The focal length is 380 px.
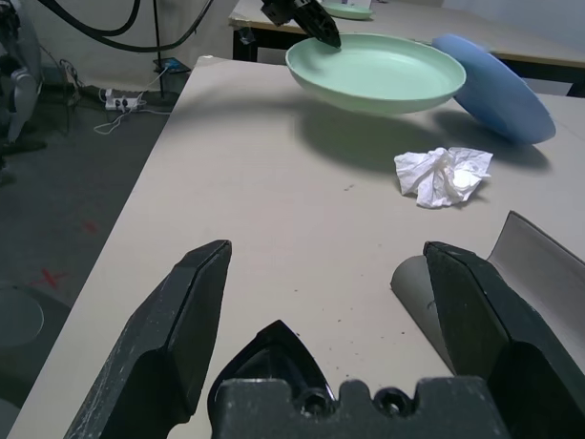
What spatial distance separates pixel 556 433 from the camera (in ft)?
0.22

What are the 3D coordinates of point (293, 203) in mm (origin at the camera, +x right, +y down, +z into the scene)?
(1, -13, 314)

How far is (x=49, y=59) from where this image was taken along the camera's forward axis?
6.735ft

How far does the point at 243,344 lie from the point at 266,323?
0.02 meters

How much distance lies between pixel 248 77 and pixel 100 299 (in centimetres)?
44.1

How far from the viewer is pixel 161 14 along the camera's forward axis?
1993 mm

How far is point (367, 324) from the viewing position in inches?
8.83

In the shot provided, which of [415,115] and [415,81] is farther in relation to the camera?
[415,115]

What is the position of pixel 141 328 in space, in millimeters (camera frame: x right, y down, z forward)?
(-32, 24, 81)

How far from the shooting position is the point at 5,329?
31.4cm

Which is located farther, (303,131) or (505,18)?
(505,18)

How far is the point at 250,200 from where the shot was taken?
308mm

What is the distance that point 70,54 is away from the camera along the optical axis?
206.8 centimetres

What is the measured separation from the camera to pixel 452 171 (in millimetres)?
347

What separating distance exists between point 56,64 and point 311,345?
2418 mm

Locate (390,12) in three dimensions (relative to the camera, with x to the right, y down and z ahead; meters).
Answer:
(0.397, -0.835, 1.523)

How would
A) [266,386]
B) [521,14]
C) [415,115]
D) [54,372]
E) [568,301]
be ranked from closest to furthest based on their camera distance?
1. [266,386]
2. [54,372]
3. [568,301]
4. [415,115]
5. [521,14]

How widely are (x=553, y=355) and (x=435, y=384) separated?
0.03 meters

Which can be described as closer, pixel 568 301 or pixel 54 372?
pixel 54 372

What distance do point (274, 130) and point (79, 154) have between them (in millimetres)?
1590

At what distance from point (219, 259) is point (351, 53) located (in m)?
0.45

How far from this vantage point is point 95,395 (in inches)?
2.65

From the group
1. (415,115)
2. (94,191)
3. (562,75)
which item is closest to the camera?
(415,115)
